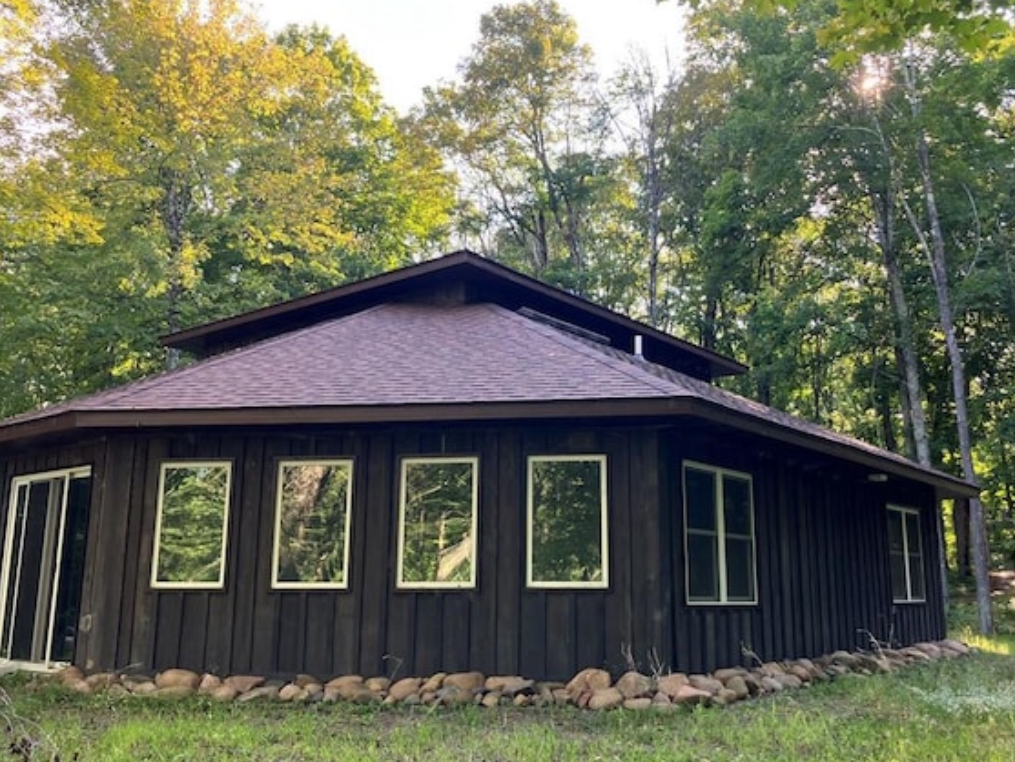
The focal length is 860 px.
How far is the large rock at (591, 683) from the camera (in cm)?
672.3
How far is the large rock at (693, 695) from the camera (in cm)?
642.6
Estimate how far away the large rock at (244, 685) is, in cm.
712.5
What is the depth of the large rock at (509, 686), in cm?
682.4
